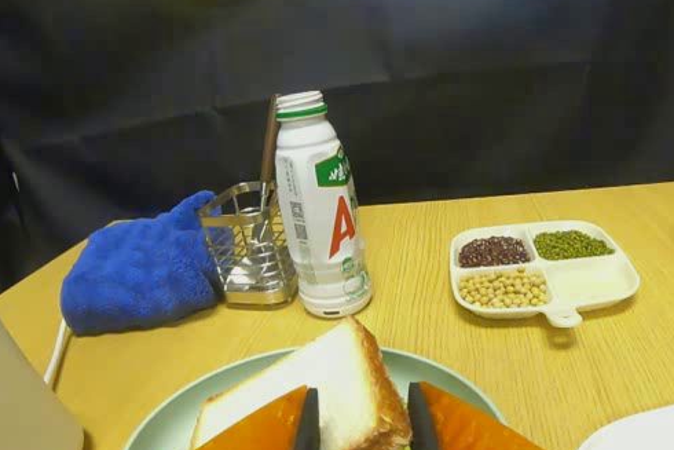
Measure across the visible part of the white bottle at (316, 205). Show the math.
Real span ≈ 6.0 cm
Edges: (280, 212), (353, 199)
Apparent span = √((353 − 280)² + (212 − 199)²) = 74 px
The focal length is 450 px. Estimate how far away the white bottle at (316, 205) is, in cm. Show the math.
Depth = focal length × real span ÷ apparent span = 450 × 6.0 ÷ 74 = 36.5 cm
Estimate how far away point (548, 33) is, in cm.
58.5
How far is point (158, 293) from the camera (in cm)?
37.9
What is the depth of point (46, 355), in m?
0.328
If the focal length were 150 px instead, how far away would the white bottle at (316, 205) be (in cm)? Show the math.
Depth = focal length × real span ÷ apparent span = 150 × 6.0 ÷ 74 = 12.2 cm
